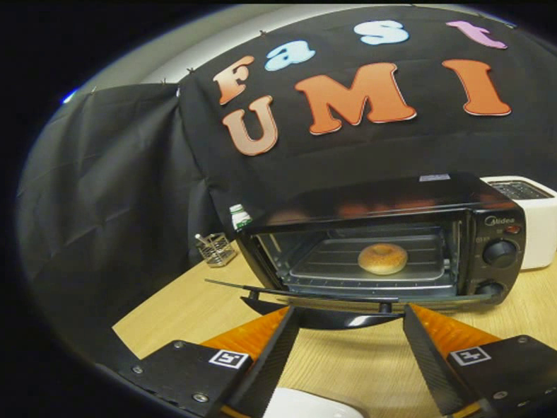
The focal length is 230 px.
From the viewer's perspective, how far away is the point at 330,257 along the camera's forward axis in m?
0.450

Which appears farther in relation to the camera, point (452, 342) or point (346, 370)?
point (346, 370)

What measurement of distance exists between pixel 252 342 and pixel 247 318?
39.9 cm

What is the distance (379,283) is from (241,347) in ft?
0.928

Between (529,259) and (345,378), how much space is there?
38.8 cm

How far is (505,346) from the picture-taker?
0.136ft

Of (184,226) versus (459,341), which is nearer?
(459,341)

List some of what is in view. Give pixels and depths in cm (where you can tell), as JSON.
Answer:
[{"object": "green label", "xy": [239, 216], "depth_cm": 74.7}, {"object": "oven door", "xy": [322, 304]}, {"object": "small wire holder", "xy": [215, 249]}, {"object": "toaster oven", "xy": [387, 245]}, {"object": "white plate", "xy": [309, 412]}, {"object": "white appliance", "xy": [536, 221], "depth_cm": 18.7}]

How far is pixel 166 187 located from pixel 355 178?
1090 mm

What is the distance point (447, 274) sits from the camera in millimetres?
255

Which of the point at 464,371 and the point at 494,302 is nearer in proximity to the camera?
the point at 464,371

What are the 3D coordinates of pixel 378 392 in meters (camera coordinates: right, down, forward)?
(0.094, 0.250, 0.170)

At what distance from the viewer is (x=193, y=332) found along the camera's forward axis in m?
0.448

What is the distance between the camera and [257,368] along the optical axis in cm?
7.5

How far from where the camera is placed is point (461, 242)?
19.3 cm

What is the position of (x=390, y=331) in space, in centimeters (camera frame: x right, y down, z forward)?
(15.3, 20.8, 26.6)

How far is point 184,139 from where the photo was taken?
1379mm

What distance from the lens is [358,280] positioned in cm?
33.8
